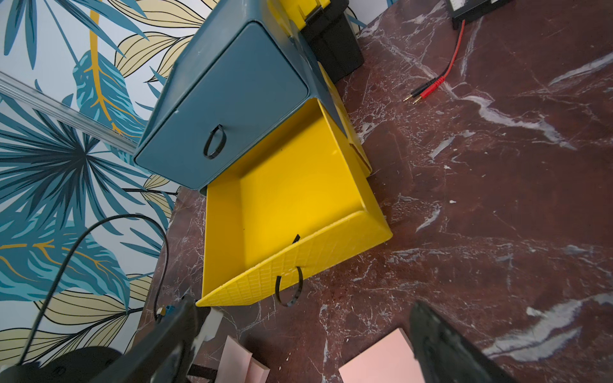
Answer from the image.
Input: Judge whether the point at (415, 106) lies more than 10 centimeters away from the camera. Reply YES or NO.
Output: YES
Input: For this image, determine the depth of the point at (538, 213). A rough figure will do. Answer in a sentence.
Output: It's about 19 centimeters away.
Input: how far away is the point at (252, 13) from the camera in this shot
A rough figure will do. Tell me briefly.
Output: Somewhere near 16 centimeters.
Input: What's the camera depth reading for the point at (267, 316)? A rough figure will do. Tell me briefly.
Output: Maybe 32 centimeters.
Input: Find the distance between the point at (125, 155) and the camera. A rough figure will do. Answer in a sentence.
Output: The camera is 74 centimeters from the point at (125, 155).
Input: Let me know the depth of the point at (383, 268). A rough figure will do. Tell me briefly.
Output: 25 centimeters, roughly.
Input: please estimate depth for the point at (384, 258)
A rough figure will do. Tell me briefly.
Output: 25 centimeters from the camera.
